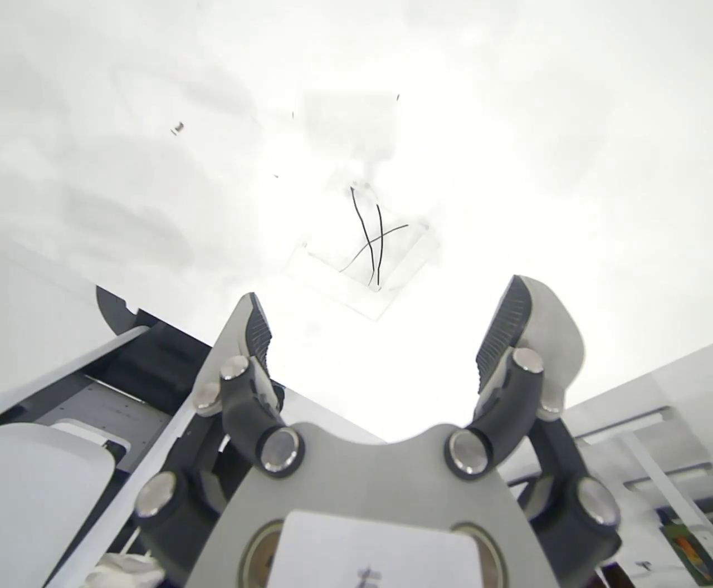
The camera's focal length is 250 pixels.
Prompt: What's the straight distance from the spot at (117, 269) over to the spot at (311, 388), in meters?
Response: I get 0.26 meters.

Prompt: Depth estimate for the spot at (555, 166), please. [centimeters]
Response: 19 centimeters.

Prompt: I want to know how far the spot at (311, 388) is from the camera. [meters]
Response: Around 0.35 meters.

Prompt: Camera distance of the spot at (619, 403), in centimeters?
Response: 137 centimeters, roughly.

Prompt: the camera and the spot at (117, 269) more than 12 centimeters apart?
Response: yes

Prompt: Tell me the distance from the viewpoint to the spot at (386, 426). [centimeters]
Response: It's 38 centimeters away.

